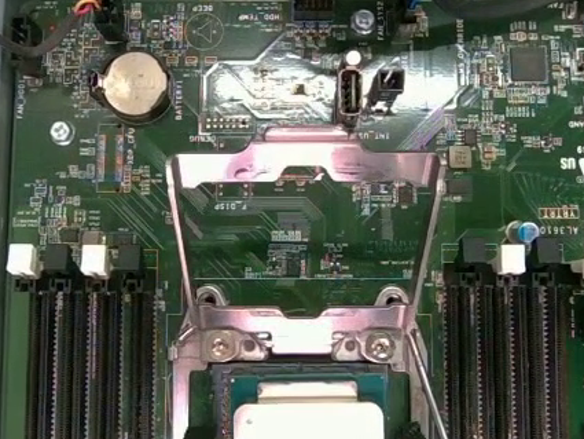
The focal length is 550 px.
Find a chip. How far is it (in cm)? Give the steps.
Position in the image: (529, 66)
Opposite edges: (510, 63), (547, 63)
Apparent span = 547 − 510 = 37 px
Actual span ≈ 1.2 cm
Depth = focal length × actual span / apparent span = 550 × 1.2 / 37 = 17.8 cm
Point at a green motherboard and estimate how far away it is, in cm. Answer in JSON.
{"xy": [566, 120], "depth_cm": 16.9}
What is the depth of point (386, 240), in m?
0.167
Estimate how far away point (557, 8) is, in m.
0.172
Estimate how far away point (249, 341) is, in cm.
16.0
